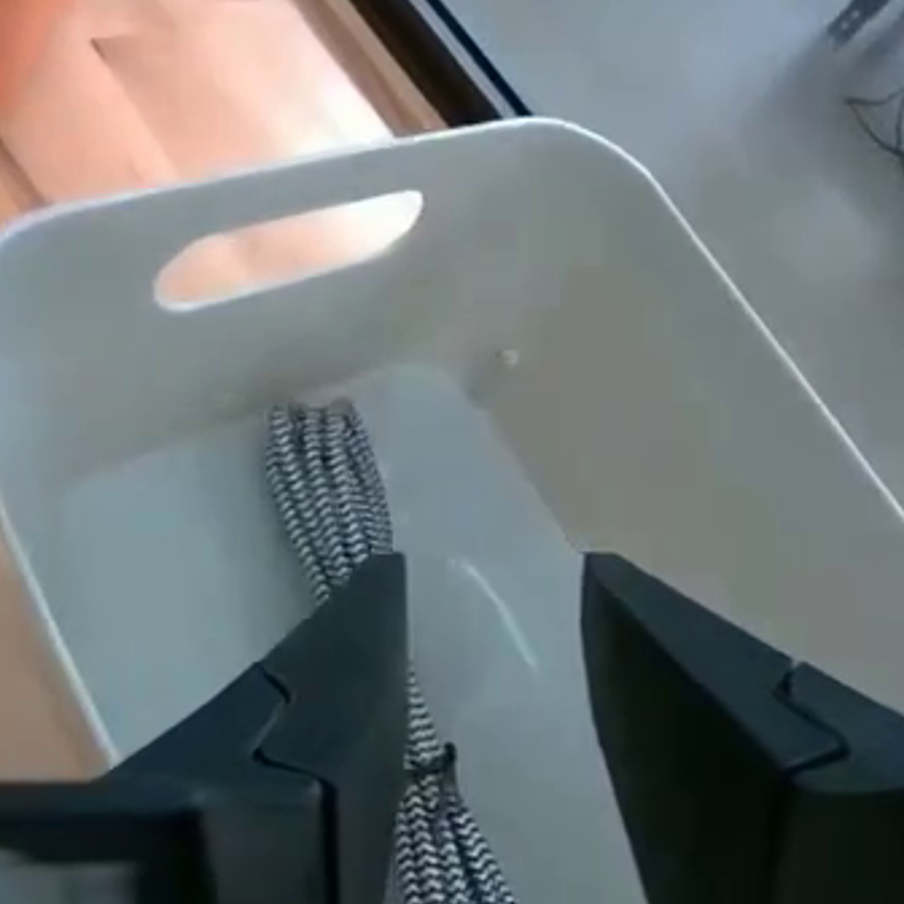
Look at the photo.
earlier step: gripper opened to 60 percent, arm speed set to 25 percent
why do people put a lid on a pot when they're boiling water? the lid traps heat so the water boils faster.
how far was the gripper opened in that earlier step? it was opened to 60 percent.
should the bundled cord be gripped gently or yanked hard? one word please gently
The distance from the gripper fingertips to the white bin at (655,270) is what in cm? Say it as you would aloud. ten centimetres
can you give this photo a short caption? gripper reaching into a white bin
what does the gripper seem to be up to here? it seems to be picking up or putting down a bundled black and white cord in a white bin.
